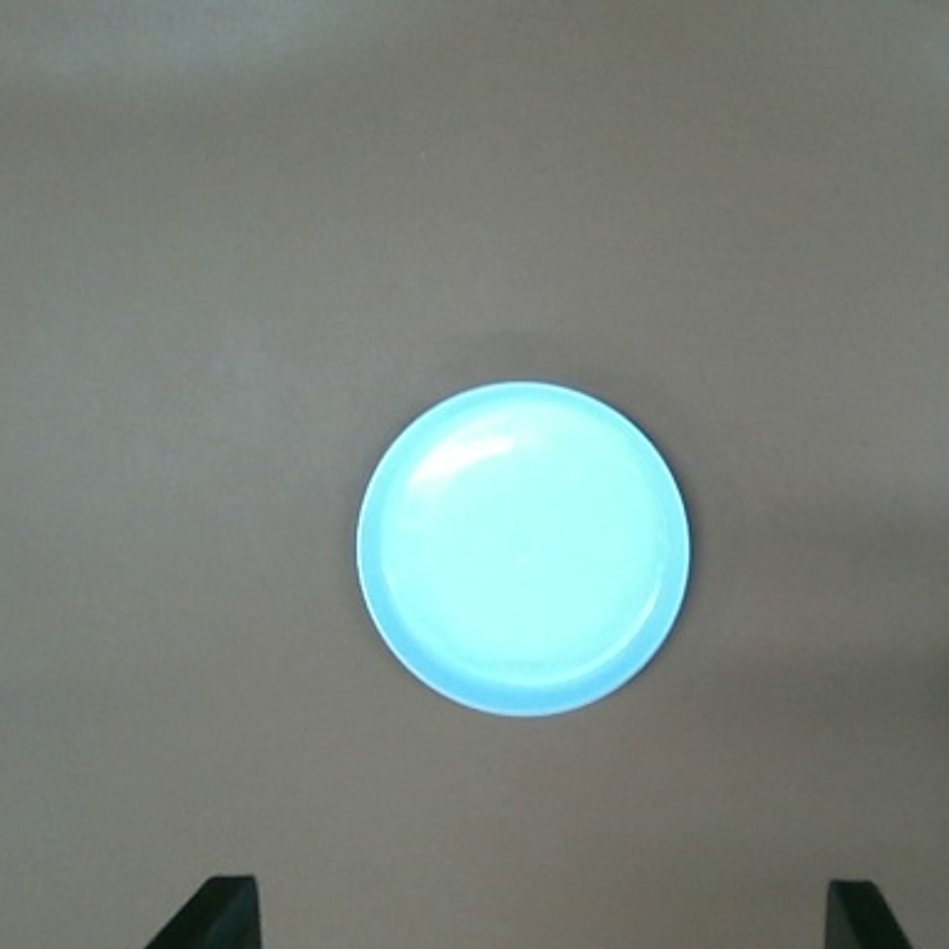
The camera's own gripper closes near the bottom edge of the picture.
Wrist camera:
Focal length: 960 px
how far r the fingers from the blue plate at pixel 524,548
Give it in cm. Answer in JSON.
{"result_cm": 39.2}
